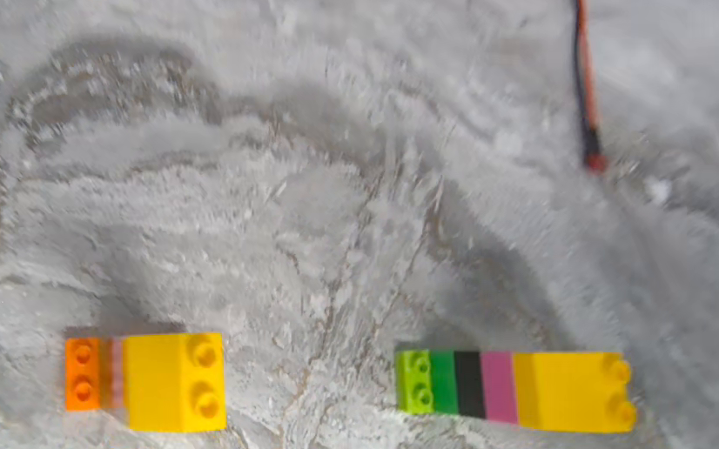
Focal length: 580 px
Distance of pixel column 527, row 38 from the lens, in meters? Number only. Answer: 0.456
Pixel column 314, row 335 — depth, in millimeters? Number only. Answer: 332
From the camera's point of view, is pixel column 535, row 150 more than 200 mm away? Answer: yes
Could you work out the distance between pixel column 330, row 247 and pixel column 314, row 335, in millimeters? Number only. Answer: 48
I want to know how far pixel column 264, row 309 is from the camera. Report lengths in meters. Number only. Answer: 0.318
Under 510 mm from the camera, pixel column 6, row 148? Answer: yes
